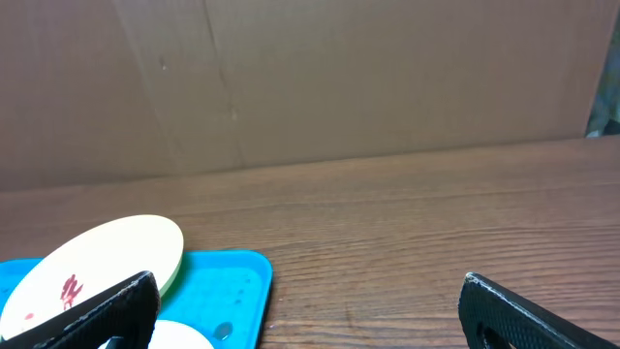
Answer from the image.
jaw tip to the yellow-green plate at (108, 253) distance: 0.419m
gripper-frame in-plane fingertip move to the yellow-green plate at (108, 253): 0.266m to the left; 0.197m down
